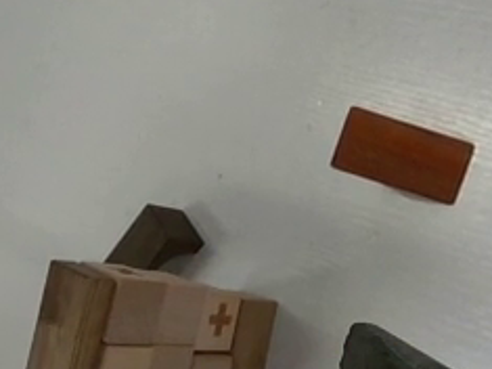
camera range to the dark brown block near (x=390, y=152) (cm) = 37.5
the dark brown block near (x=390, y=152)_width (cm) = 2.9
